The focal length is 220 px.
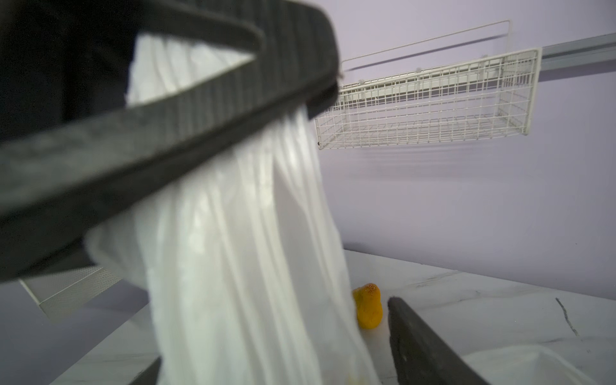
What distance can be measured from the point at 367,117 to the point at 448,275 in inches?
14.51

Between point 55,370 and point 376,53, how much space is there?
0.883 m

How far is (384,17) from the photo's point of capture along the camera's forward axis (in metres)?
0.389

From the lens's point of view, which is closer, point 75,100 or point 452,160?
point 75,100

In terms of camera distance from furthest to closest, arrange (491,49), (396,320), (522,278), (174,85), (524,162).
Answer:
(522,278)
(524,162)
(491,49)
(396,320)
(174,85)

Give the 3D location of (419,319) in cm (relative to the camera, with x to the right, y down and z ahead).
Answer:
(4.1, 4.5, 7.7)

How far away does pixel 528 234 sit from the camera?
413 mm

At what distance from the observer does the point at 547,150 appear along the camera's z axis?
359 millimetres

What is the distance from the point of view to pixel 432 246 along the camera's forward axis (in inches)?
20.01

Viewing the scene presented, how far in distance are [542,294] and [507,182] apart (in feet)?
0.673

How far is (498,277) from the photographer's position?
0.465 meters

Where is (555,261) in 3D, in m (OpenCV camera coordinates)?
(0.476, 0.134, 0.408)

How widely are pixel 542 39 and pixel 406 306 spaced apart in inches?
17.81

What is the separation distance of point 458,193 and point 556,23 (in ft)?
0.892

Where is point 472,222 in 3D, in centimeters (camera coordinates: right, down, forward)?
(35.1, 7.0, 45.1)

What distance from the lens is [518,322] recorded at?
365 millimetres

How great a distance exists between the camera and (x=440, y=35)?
14.11 inches

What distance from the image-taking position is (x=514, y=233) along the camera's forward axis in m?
0.422

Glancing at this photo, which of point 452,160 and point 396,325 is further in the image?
point 452,160

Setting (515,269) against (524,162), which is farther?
(515,269)

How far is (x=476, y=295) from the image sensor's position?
0.420m

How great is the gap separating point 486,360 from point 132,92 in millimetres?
499

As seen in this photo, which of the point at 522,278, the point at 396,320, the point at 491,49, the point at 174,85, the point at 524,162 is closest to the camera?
the point at 174,85
